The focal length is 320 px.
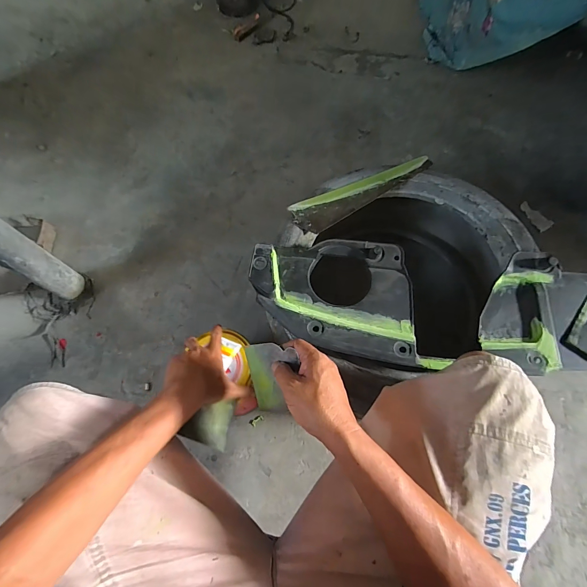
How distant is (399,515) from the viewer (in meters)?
0.315

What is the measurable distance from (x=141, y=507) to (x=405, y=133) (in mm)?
1210

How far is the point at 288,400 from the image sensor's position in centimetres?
38.1

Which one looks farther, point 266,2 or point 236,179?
point 266,2

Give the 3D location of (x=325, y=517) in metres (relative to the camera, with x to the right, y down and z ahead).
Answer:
(0.041, 0.282, 0.401)

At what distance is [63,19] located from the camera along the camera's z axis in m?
1.305

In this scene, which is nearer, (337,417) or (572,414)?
(337,417)

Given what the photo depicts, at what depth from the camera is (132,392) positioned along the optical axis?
768 millimetres

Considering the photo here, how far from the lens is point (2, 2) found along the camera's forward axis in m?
1.344

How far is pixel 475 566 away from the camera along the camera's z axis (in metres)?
0.294

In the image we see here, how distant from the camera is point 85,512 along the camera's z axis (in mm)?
330

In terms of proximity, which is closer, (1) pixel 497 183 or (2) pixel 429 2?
(1) pixel 497 183

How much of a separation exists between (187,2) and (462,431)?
1.805m

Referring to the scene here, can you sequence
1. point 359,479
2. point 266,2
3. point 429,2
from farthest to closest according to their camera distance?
1. point 266,2
2. point 429,2
3. point 359,479

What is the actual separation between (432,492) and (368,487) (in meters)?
0.096

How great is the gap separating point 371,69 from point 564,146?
0.697m

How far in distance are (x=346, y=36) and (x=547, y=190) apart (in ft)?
3.017

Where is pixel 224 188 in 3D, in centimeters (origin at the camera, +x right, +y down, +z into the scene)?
(-21.2, -32.2, 98.2)

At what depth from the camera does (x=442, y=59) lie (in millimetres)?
1174

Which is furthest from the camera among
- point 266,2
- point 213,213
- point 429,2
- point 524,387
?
point 266,2

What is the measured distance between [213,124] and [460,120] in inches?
36.24

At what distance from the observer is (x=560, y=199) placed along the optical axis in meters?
0.970

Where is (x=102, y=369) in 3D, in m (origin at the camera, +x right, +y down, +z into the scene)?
(-0.470, 0.188, 0.785)
